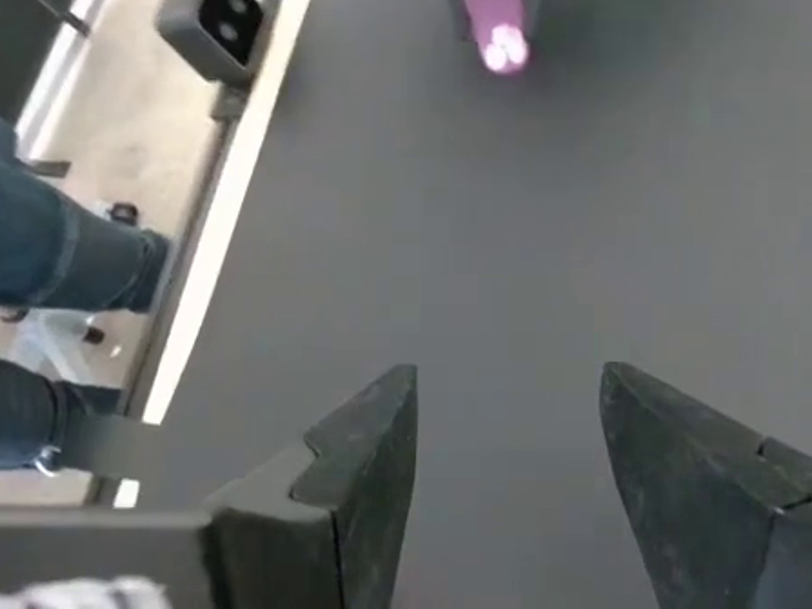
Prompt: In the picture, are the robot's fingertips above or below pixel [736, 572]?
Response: above

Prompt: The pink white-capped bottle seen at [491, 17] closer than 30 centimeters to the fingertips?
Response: yep

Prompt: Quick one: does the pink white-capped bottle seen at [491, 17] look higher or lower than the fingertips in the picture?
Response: higher

